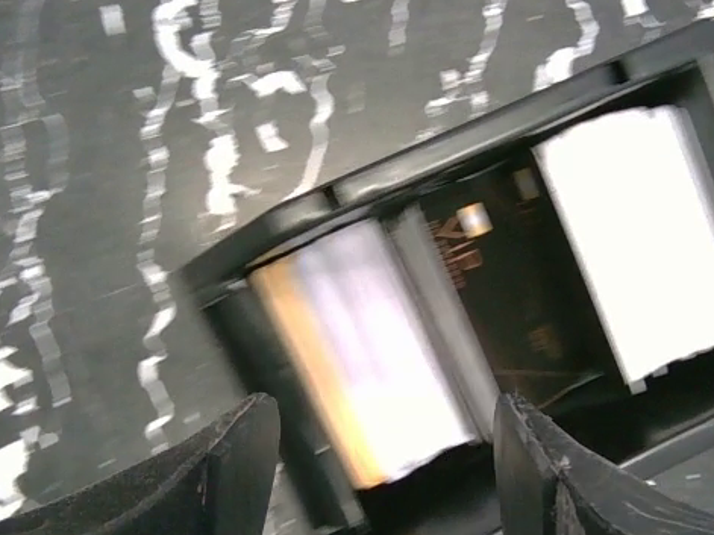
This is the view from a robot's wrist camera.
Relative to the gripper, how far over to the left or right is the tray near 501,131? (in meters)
0.032 meters to the right
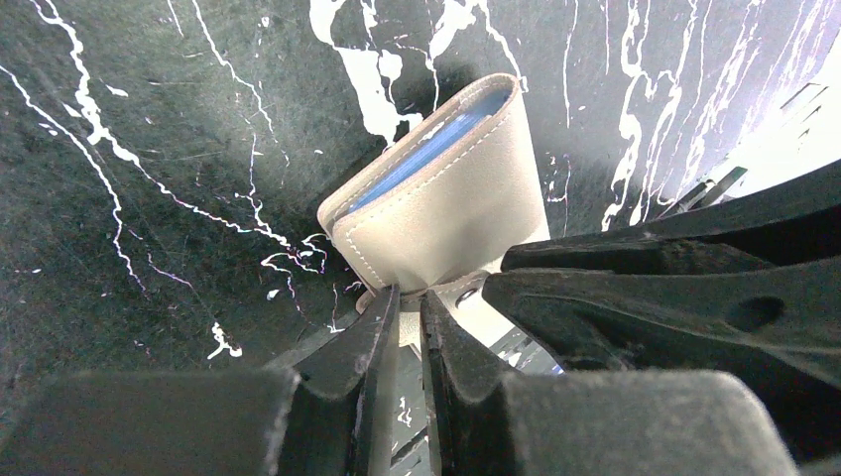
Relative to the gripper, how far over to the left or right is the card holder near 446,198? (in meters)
0.012 meters to the right
